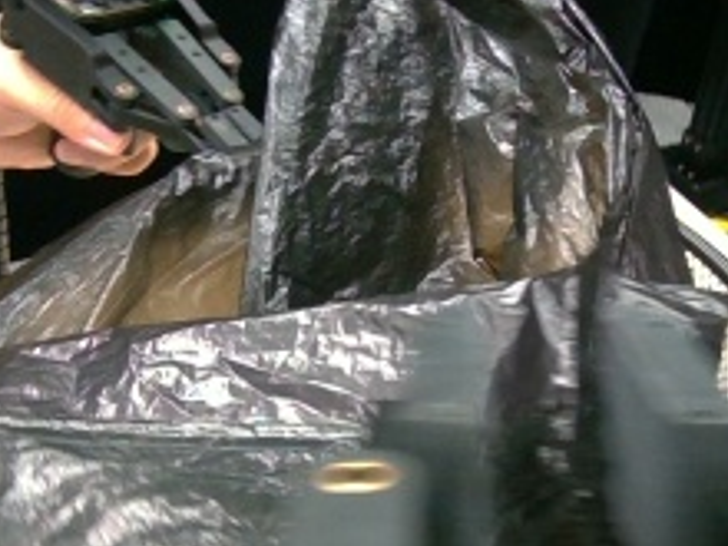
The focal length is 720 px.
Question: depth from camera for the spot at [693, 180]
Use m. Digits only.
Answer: 1.743

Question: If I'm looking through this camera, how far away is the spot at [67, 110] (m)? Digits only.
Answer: 0.318

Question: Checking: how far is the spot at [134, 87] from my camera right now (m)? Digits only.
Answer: 0.299

